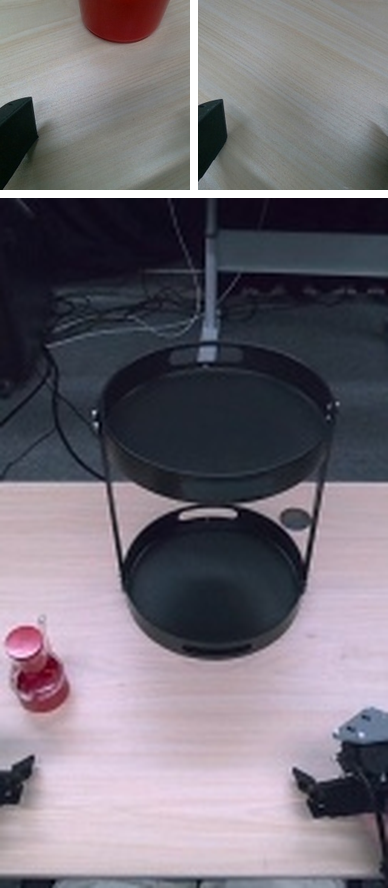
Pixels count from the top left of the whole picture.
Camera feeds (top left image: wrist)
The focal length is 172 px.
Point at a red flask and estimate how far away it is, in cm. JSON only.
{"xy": [124, 18], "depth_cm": 10.8}
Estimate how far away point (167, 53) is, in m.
0.124
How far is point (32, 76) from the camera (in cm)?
11.6
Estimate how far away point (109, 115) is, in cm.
10.4
